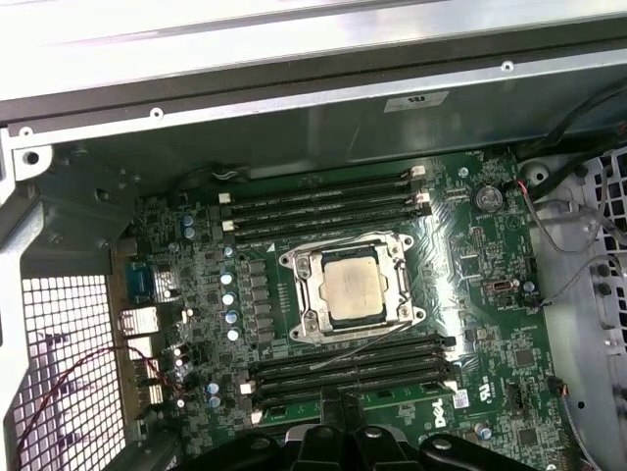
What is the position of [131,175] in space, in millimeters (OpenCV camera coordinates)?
(-111, -39, 235)

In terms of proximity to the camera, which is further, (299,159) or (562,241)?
(562,241)

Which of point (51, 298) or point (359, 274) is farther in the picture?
point (359, 274)

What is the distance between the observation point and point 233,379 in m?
0.286

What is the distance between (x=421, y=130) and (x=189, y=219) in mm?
175

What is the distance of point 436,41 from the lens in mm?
150

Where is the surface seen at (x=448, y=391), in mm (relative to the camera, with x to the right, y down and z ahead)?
(95, 107, 272)

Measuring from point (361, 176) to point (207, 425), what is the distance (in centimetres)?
21.9

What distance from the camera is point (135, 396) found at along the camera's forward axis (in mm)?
265

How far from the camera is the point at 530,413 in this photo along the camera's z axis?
29.0 centimetres

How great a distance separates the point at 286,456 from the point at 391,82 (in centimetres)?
13.2

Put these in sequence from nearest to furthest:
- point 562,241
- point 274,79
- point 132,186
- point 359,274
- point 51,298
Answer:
1. point 274,79
2. point 51,298
3. point 132,186
4. point 359,274
5. point 562,241

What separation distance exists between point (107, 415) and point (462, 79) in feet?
0.847

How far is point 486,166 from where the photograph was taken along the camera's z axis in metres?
0.301

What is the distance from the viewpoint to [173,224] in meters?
0.292

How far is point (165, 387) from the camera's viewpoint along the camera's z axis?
0.901 feet

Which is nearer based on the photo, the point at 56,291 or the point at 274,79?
the point at 274,79

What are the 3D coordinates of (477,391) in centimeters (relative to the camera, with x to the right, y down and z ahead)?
(12.4, 11.4, 29.0)

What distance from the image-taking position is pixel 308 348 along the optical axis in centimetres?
28.9

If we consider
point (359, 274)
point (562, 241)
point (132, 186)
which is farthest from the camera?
point (562, 241)

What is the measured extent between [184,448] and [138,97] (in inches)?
9.88

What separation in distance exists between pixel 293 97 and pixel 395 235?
0.553 feet

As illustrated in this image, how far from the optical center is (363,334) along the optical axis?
0.290 m
